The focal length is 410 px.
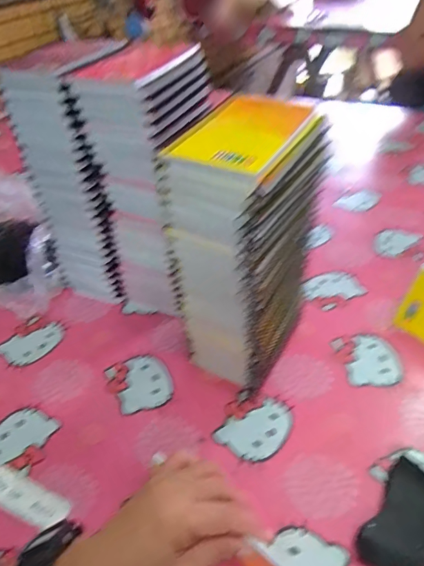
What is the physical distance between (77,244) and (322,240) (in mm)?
381

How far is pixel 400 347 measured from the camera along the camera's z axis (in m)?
0.50

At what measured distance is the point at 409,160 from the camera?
34.96 inches

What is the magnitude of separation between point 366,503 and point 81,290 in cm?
46.0

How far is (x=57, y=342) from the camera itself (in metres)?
0.54

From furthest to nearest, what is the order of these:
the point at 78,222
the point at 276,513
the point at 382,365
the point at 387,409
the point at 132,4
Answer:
the point at 132,4 > the point at 78,222 > the point at 382,365 > the point at 387,409 > the point at 276,513

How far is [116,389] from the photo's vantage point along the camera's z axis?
47.5 centimetres

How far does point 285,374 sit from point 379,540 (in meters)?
0.20

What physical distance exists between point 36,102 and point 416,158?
74.8 cm

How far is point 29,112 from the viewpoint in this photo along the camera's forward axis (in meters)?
0.47

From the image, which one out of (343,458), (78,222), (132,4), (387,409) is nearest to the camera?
(343,458)

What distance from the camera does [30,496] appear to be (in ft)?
1.25

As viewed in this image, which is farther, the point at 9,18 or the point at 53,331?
the point at 9,18

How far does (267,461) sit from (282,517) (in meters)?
0.06

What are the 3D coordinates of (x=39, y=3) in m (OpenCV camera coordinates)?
(-0.556, -0.892, 1.442)

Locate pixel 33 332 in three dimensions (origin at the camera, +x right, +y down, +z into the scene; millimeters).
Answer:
(-244, 70, 558)

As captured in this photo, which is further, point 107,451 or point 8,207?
point 8,207

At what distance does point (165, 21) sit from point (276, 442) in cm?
196.7

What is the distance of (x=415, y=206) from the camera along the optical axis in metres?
0.75

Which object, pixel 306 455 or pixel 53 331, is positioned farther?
pixel 53 331

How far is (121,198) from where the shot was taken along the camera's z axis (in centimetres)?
49.8

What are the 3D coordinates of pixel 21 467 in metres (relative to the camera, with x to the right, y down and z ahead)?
(-0.199, 0.193, 0.409)

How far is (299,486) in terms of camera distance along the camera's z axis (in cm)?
37.6
